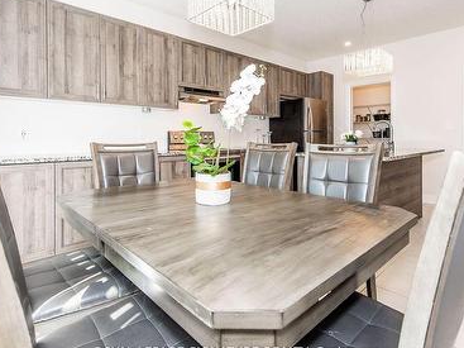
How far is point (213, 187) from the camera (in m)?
1.398
